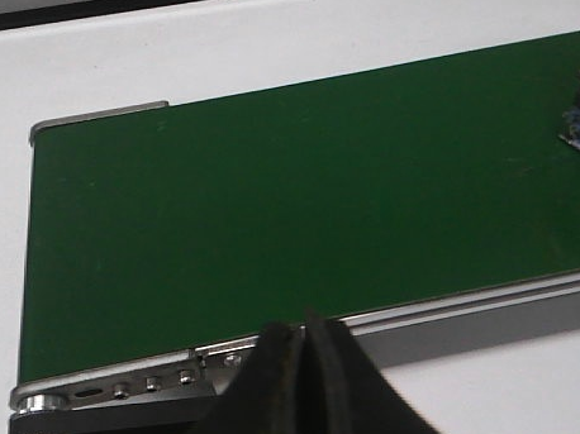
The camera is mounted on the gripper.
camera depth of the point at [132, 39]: 499 mm.
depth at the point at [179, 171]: 331 mm.
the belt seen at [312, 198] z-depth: 315 mm.
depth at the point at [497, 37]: 469 mm.
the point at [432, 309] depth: 281 mm.
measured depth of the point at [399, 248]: 294 mm.
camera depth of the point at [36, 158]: 343 mm.
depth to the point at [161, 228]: 311 mm.
